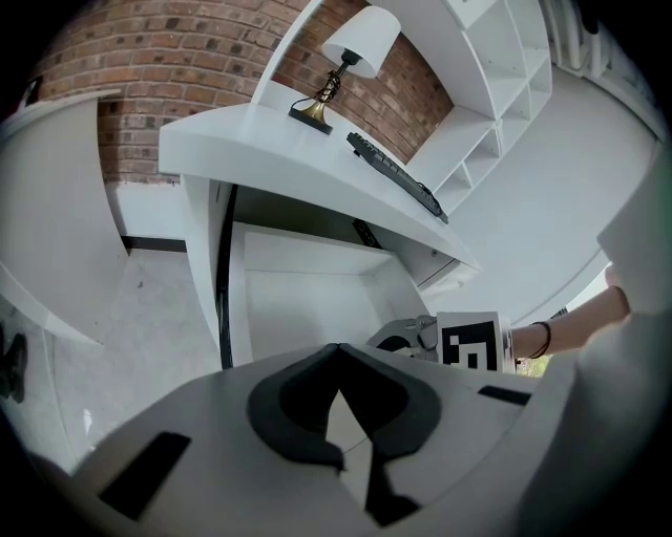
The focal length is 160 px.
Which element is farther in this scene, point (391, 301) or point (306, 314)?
point (391, 301)

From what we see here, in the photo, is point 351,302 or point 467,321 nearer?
point 467,321

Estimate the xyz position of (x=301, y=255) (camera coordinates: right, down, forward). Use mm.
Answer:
(-52, -20, 241)

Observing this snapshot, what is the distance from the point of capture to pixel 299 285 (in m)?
0.267

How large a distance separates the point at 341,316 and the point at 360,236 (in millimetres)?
268

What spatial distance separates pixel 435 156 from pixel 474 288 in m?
0.825

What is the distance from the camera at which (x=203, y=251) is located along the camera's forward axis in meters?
0.083

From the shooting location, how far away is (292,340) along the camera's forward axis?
8.02 inches

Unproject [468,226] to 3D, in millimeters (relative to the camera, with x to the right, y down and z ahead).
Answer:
(894, -284, 864)

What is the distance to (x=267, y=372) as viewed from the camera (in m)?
0.065

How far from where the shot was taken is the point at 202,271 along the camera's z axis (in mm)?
94

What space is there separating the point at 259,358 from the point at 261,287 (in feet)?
0.332

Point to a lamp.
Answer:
(352, 52)

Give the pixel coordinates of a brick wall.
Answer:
[138, 63]

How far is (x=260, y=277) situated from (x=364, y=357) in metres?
0.205

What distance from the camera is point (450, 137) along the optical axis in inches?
19.30

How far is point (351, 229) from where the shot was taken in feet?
1.509

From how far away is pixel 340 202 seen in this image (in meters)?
0.073

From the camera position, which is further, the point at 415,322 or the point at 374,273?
the point at 374,273
